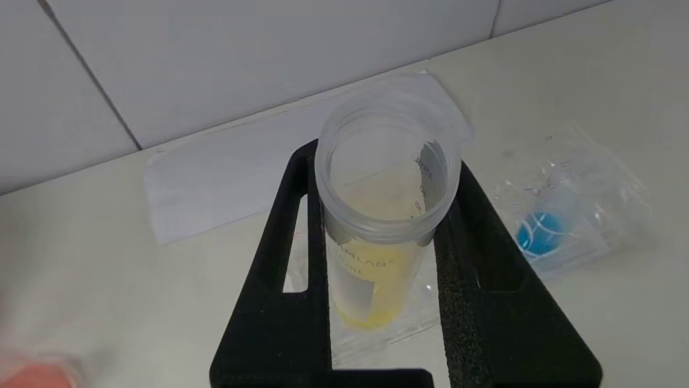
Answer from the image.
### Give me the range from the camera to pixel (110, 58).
13.6 inches.

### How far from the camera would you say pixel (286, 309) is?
3.0 inches.

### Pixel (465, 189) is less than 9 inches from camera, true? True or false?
True.

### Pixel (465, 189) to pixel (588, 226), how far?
12.2 inches.

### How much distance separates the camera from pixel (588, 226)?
14.2 inches.

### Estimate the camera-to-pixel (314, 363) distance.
2.7 inches.

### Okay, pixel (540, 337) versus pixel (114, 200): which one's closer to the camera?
Pixel (540, 337).

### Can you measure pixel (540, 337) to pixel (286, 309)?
1.6 inches.

